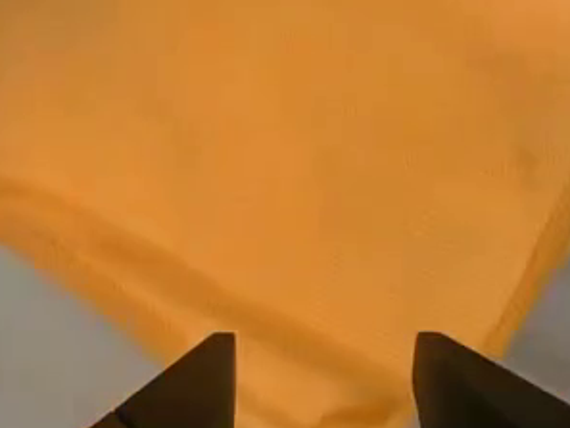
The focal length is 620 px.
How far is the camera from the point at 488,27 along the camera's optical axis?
0.17 m

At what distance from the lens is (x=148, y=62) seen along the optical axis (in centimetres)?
19.4

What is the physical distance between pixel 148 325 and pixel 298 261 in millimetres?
56

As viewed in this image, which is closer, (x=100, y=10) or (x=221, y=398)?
(x=221, y=398)

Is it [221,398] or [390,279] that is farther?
[390,279]

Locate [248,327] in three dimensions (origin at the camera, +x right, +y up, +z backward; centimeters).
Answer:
(-1.2, -3.7, -19.8)

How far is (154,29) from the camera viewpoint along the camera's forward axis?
7.53 inches

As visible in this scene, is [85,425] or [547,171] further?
[85,425]

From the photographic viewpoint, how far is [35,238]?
0.21 m

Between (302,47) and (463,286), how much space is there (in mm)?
86

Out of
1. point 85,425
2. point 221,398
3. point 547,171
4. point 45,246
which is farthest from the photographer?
point 85,425

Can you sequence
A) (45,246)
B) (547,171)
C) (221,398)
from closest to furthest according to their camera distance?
(221,398) < (547,171) < (45,246)

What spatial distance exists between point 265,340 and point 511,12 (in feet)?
0.39

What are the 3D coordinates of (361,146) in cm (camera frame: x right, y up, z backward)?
(2.3, 2.0, -18.5)

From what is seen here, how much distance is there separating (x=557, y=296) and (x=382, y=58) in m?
0.09

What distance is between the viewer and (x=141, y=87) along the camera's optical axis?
196 millimetres

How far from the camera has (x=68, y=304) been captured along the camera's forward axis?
0.25 m

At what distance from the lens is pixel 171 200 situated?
0.20 m

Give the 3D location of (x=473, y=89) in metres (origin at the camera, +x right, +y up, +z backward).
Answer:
(0.052, 0.035, -0.176)

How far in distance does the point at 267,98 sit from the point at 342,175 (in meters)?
0.03

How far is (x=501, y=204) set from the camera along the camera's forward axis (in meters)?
0.18

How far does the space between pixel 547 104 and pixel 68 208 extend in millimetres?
151

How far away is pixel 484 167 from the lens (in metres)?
0.18
